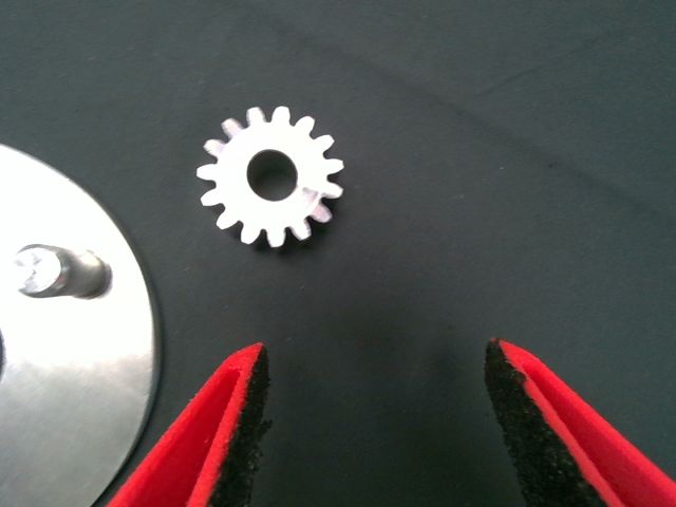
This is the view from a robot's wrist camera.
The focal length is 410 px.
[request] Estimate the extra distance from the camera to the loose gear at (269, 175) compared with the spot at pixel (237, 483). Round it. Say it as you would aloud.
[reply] seven centimetres
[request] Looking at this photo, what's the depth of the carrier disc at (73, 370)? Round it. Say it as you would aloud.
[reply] twelve centimetres
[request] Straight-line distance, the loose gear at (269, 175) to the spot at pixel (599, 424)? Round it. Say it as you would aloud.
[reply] eleven centimetres
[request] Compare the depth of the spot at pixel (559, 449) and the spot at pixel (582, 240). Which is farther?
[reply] the spot at pixel (582, 240)
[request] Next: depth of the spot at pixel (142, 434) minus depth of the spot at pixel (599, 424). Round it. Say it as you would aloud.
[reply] six centimetres
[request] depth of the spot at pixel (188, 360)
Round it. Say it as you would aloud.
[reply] thirteen centimetres
